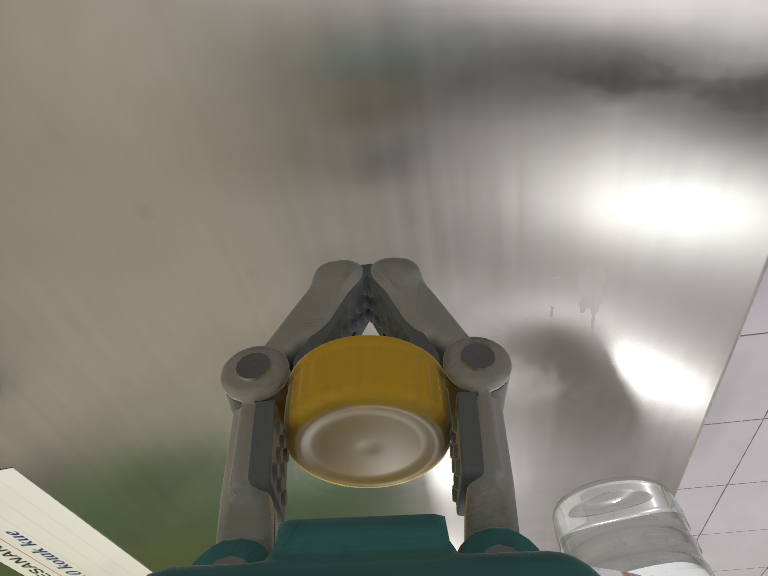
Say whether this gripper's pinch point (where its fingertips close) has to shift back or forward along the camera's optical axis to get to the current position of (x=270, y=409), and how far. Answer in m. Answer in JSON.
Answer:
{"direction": "back", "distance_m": 0.032}

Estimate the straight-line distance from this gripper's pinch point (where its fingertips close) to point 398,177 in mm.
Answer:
44

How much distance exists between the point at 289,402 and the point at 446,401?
2.8cm

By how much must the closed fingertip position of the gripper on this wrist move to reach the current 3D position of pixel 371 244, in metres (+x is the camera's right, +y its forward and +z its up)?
(0.000, 0.040, 0.018)

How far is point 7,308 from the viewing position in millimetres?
173

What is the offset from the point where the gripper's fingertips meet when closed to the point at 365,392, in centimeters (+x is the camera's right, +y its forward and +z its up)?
(0.1, -3.9, -1.3)

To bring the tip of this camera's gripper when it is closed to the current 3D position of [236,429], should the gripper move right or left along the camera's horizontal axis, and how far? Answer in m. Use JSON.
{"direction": "left", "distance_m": 0.022}

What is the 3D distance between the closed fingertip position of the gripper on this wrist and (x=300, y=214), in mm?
47

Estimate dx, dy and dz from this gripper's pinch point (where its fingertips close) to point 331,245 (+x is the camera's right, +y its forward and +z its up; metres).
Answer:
(-0.013, 0.040, 0.017)

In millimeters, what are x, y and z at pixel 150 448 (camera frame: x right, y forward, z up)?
(-106, 228, -73)

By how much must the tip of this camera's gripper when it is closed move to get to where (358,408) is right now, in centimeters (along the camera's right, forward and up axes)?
(0.0, -3.7, -1.6)

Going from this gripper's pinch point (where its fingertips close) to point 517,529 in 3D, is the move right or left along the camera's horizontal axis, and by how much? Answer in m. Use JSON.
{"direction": "right", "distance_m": 0.024}

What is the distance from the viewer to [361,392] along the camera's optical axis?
81mm

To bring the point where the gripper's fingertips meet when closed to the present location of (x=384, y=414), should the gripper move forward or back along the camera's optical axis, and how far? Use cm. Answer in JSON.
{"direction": "back", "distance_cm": 3.6}

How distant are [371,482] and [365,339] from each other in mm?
30

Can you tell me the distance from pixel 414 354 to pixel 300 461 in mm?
29

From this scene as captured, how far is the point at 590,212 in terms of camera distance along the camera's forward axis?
0.154 meters

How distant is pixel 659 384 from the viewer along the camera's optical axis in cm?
20.7

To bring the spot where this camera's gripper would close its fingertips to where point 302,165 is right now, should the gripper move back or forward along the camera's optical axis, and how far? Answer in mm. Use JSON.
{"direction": "forward", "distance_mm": 22}

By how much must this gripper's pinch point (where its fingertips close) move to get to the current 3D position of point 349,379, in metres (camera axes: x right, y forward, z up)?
(-0.002, -0.037, -0.011)
